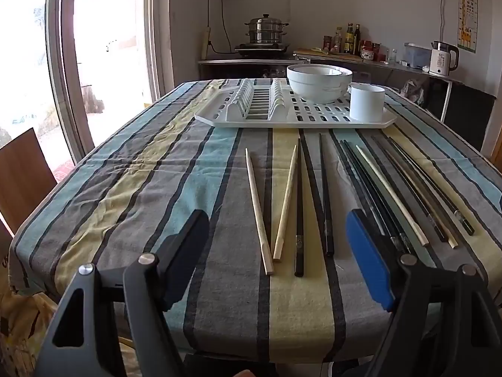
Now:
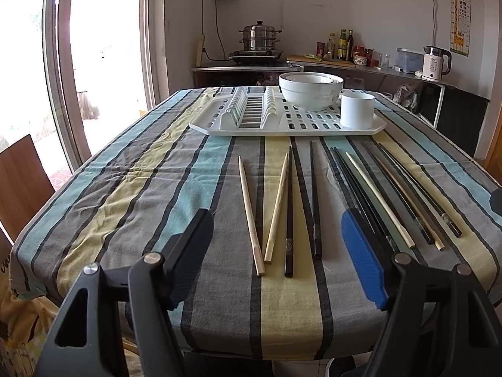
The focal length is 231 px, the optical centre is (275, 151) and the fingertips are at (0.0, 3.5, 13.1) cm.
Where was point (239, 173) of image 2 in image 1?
[246, 166]
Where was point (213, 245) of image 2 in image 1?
[218, 242]
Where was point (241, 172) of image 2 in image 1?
[248, 164]
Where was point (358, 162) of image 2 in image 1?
[369, 155]
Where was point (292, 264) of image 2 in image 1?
[302, 262]
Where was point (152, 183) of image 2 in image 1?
[156, 176]
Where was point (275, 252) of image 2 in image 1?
[285, 250]
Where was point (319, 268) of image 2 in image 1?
[330, 267]
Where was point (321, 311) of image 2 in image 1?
[333, 313]
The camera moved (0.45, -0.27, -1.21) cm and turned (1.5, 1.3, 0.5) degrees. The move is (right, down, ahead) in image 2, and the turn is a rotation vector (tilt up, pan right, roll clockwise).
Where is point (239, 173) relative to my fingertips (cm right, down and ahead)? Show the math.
In image 1: (246, 166)
Lens distortion: small
Without the rotation = (246, 166) rotated by (-1.5, -1.3, -0.5) degrees = (241, 172)
Disparity in x = 241 − 239 = 2 px, too small to triangulate
Depth by eye ≈ 30.2 cm
Right of the camera = (x − centre x) × depth ÷ focal length = (239 − 275) × 30.2 ÷ 231 = -4.7 cm
Down from the camera = (y − centre y) × depth ÷ focal length = (173 − 151) × 30.2 ÷ 231 = 2.9 cm
From the fingertips = (right, down, depth) − fingertips = (-4.7, 2.9, 30.2) − (0.0, 3.5, 13.1) = (-4.7, -0.6, 17.1) cm
Would closing now pinch that exact spot? no
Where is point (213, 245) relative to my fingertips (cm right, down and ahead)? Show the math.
In image 1: (218, 242)
Lens distortion: small
Without the rotation = (218, 242) rotated by (-1.5, -1.3, -0.5) degrees = (213, 250)
Disparity in y = 250 − 245 = 5 px, too small to triangulate
Depth by eye ≈ 19.3 cm
Right of the camera ≈ -5.7 cm
Down from the camera ≈ 8.6 cm
From the fingertips = (right, down, depth) − fingertips = (-5.7, 8.6, 19.3) − (0.0, 3.5, 13.1) = (-5.7, 5.1, 6.2) cm
Would closing now pinch that exact spot? no
